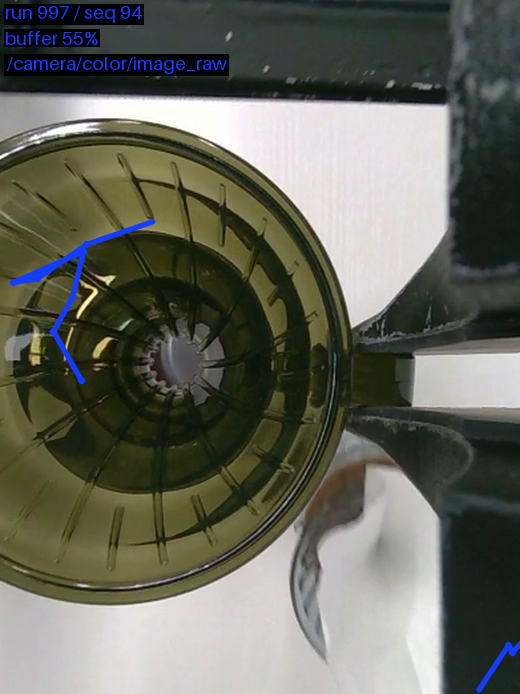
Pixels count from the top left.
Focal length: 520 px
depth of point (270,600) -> roughly 41.7 cm
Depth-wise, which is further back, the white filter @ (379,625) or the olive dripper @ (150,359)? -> the white filter
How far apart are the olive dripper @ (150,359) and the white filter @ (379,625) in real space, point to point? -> roughly 18.9 cm
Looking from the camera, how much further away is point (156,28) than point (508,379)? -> roughly 32.0 cm
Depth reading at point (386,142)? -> roughly 40.6 cm
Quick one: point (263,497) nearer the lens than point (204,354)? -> yep
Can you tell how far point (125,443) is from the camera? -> roughly 17.7 cm
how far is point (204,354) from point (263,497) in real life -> roughly 7.2 cm
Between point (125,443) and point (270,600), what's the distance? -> roughly 30.2 cm
